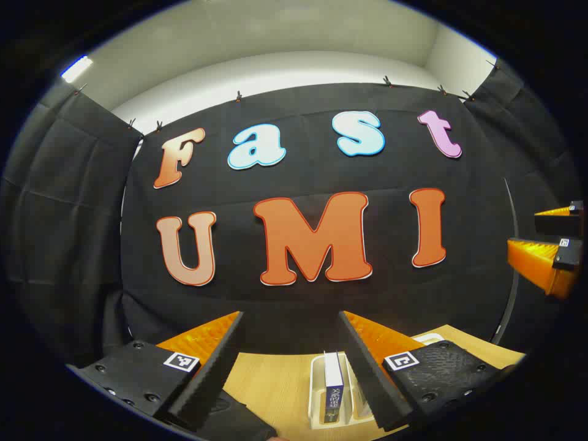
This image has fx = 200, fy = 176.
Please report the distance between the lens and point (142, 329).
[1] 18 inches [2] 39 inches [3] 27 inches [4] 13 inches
3
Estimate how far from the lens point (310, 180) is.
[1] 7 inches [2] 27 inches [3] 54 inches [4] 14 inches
2
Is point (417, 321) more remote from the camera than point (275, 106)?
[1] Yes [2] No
2
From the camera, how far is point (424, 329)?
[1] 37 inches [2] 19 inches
2
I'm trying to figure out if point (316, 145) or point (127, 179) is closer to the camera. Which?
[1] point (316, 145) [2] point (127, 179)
1
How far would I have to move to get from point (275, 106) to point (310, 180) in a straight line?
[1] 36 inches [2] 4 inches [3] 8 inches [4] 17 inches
4
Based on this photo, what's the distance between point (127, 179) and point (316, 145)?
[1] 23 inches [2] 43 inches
2
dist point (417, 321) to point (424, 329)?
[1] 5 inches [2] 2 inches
2
